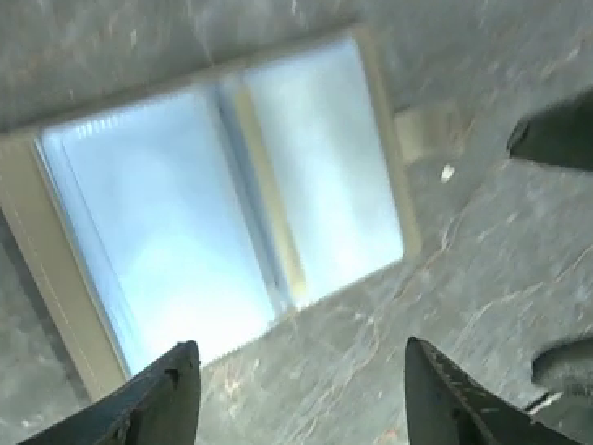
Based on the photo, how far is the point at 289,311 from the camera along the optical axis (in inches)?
10.18

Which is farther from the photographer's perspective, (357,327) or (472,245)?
(472,245)

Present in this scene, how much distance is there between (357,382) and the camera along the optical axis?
0.291m

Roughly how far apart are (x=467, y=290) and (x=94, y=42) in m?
0.206

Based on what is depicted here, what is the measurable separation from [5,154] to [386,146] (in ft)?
0.491

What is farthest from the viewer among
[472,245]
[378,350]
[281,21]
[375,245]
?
[472,245]

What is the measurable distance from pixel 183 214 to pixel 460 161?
5.66 inches

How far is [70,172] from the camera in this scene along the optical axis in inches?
8.32

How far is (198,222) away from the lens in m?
0.233

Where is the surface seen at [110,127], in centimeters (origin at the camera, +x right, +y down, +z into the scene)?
(-6.1, -3.1, 21.4)

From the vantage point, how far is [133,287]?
0.224m

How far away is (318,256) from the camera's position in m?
0.261

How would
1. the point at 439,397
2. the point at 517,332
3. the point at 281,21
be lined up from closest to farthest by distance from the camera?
the point at 439,397 → the point at 281,21 → the point at 517,332

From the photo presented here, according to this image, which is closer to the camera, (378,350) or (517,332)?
(378,350)

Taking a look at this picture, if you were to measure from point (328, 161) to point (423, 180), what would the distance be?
59 mm

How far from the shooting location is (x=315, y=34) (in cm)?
26.0

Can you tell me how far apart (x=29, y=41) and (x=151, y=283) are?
0.291ft

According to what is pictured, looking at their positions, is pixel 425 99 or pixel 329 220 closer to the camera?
pixel 329 220

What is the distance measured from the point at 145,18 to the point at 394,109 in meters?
0.113

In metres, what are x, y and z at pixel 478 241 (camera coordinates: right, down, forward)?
(0.092, 0.010, 0.318)

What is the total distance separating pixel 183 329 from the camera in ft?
0.769

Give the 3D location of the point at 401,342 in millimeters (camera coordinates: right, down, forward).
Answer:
(50, 58, 301)

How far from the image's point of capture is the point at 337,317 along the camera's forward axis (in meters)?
0.282
